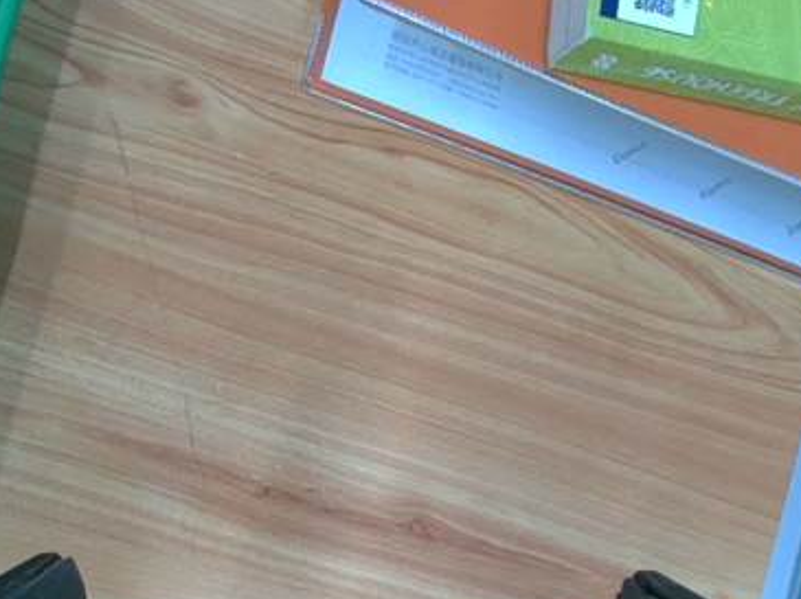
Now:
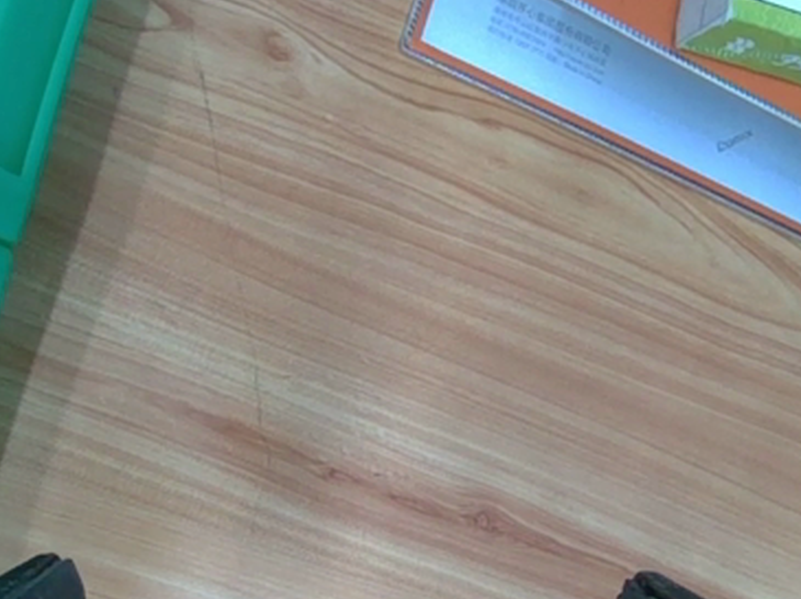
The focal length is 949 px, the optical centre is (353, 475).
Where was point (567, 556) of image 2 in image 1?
[503, 557]
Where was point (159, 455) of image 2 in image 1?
[97, 483]
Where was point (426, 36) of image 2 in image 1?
[326, 75]
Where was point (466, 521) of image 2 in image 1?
[401, 529]
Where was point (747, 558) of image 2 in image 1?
[681, 549]
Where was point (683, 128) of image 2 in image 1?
[579, 144]
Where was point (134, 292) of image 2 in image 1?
[64, 330]
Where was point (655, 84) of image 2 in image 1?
[548, 106]
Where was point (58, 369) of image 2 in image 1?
out of view
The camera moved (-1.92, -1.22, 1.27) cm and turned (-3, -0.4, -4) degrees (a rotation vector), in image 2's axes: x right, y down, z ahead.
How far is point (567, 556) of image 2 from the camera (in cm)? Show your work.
In image 1: (503, 557)
Lens distortion: small
Corrected for the turn = (503, 557) rotated by (3, 0.4, 4) degrees = (505, 518)
Disparity in x = 505 - 567 = -62 px
Pixels from centre = 505 - 353 = 152 px
Depth = (focal length * move right - pixels from centre * move ahead) / disparity = (949 * (-1.92) - 152 * 1.27) / (-62) = (-1822.08 - 193.04) / (-62) = -2015.12 / (-62) = 32.5 cm
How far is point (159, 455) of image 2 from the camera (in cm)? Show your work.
In image 1: (97, 483)
Lens distortion: small
Corrected for the turn = (97, 483) rotated by (3, 0.4, 4) degrees = (106, 416)
Disparity in x = 106 - 159 = -53 px
Pixels from centre = 106 - 353 = -247 px
Depth = (focal length * move right - pixels from centre * move ahead) / disparity = (949 * (-1.92) - (-247) * 1.27) / (-53) = (-1822.08 - (-313.69)) / (-53) = -1508.39 / (-53) = 28.5 cm
